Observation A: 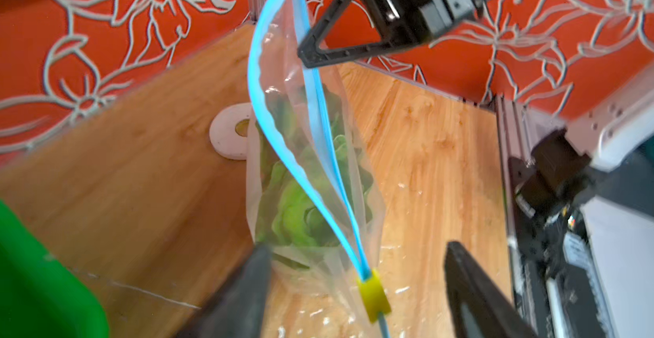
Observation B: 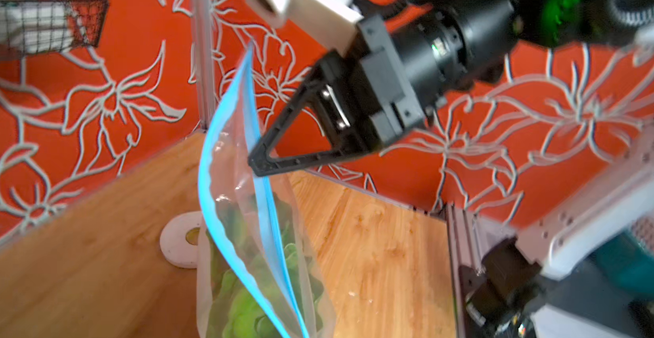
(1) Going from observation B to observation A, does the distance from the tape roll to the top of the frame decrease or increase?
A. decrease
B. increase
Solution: A. decrease
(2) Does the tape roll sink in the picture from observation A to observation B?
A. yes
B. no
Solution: A. yes
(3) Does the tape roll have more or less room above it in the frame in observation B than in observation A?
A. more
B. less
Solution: A. more
